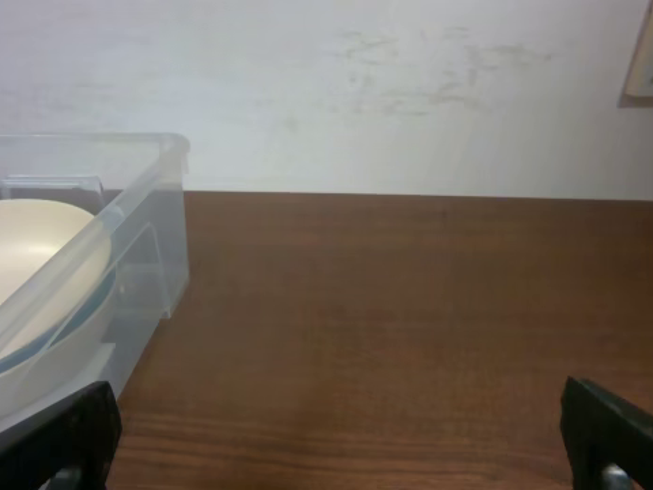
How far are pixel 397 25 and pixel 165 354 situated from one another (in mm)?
440

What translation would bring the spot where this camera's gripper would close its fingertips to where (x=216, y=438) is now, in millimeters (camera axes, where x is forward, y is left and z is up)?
(188, 71, -90)

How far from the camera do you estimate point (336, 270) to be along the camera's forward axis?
18.01 inches

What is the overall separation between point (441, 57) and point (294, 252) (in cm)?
29.8

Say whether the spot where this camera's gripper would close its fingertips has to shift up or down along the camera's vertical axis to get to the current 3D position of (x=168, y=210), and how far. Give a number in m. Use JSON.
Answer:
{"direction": "up", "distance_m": 0.063}

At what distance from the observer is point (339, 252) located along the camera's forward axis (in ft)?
1.601

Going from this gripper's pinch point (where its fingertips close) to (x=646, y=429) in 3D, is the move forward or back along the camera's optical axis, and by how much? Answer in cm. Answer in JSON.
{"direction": "back", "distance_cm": 2.7}

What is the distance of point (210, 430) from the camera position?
0.945 feet

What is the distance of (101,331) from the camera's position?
278 millimetres

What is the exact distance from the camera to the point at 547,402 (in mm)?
308

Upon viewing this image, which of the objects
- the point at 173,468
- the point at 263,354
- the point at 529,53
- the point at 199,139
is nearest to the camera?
the point at 173,468

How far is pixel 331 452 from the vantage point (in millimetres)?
275

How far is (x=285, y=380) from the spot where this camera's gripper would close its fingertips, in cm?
24.3

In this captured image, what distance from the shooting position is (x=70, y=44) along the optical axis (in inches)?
21.68

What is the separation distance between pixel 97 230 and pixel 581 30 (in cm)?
55.7

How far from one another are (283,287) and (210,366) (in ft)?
0.375

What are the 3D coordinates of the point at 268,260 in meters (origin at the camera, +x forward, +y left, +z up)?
(0.474, 0.062, -0.017)

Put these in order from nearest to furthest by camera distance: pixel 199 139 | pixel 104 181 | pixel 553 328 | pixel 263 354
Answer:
pixel 263 354 < pixel 553 328 < pixel 104 181 < pixel 199 139

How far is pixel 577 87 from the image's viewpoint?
0.541m

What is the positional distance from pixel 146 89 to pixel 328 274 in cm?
35.4

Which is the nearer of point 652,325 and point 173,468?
point 173,468

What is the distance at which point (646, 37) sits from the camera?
19.57 inches

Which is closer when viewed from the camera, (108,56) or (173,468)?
(173,468)

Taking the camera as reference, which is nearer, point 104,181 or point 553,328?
point 553,328

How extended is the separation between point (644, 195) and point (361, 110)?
1.355ft

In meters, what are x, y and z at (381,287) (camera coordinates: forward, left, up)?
(0.428, -0.053, -0.041)

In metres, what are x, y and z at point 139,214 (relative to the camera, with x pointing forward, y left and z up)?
(0.293, 0.124, 0.020)
